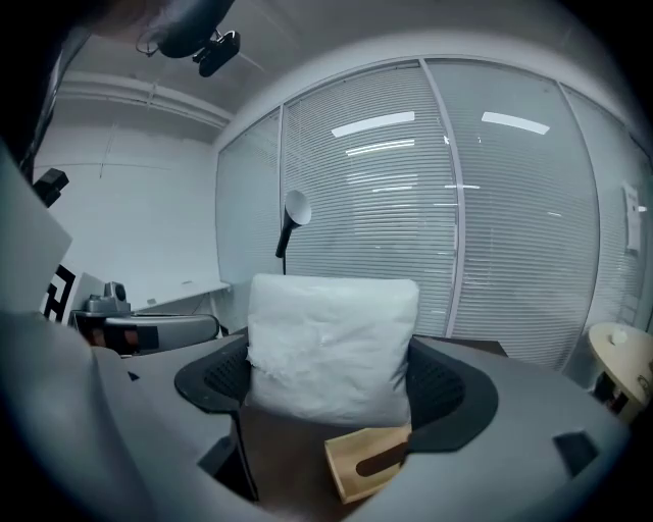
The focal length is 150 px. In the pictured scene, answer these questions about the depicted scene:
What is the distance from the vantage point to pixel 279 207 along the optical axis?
1.01 meters

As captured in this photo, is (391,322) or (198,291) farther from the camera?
(198,291)

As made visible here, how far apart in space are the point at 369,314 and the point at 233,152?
1.88 metres

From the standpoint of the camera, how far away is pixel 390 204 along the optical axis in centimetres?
68.6

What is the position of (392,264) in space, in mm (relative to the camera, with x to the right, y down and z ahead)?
(313, 8, 719)

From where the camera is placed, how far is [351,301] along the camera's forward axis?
67mm

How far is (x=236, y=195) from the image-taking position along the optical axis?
1238 millimetres

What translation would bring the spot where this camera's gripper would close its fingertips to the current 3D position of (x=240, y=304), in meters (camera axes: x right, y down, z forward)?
(-0.893, 0.374, 1.327)

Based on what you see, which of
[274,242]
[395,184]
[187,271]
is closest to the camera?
[395,184]

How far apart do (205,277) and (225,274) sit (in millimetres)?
260

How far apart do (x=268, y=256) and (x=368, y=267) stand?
29.29 inches

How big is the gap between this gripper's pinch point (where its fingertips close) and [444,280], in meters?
0.74

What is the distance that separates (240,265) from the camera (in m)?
1.32

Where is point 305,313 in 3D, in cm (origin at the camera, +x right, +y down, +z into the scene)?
(-1.0, 2.3, 6.8)

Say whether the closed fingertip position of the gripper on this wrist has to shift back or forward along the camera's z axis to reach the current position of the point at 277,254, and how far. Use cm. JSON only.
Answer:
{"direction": "forward", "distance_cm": 62.3}

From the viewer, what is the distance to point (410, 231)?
66.0 centimetres

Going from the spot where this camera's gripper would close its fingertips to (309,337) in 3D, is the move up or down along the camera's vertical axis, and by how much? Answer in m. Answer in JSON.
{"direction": "up", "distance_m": 0.019}

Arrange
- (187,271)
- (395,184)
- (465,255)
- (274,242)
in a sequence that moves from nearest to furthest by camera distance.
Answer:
(465,255) → (395,184) → (274,242) → (187,271)

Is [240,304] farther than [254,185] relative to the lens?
Yes

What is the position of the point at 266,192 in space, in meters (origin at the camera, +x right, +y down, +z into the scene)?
(-0.457, -0.529, 1.049)

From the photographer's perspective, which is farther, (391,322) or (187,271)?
(187,271)

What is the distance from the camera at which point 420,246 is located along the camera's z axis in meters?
0.65

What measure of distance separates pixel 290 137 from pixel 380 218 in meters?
0.87

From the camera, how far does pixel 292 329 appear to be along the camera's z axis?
0.220 ft

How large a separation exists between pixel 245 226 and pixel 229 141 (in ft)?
3.37

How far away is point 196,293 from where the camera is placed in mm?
1131

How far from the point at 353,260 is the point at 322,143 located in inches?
28.90
